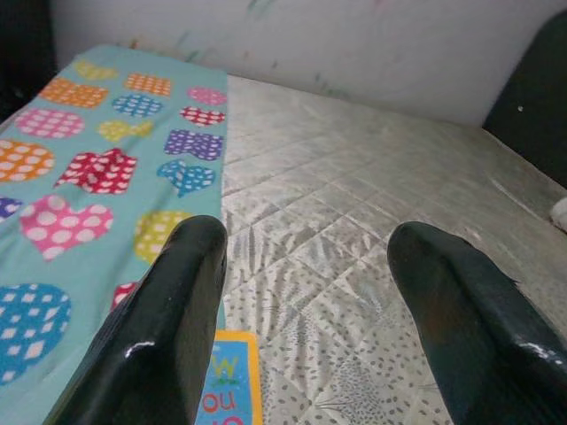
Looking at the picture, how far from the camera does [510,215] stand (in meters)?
1.061

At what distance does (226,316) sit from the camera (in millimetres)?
524

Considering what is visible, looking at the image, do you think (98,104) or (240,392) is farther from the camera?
(98,104)

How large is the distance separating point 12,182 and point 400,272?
0.734 metres

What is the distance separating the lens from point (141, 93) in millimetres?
1052

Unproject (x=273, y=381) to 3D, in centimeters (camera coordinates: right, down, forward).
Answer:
(-1.8, 21.9, 46.5)

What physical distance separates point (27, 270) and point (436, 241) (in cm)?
57.6

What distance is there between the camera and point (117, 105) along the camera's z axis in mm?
951

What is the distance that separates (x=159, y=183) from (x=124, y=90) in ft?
1.562

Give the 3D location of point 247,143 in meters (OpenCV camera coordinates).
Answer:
(-0.109, -0.189, 0.986)

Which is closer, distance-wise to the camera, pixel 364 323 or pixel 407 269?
pixel 407 269

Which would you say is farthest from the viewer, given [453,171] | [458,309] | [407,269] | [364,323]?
[453,171]

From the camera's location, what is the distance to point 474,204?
1.054 meters

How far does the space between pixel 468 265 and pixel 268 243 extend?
611mm

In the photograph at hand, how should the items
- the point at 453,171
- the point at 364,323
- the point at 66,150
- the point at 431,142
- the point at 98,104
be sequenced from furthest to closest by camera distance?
the point at 431,142 > the point at 453,171 > the point at 98,104 > the point at 66,150 > the point at 364,323

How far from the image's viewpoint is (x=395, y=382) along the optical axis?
50.5 centimetres

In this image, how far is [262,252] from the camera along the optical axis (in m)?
0.652

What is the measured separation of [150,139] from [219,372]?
1.995 ft

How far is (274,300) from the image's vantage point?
57.1 cm

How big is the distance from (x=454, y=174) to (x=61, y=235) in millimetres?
1129

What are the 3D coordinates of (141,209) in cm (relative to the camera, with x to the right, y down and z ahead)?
(-26.6, -0.6, 65.2)

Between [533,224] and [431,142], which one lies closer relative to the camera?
[533,224]

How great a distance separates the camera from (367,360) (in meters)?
0.524
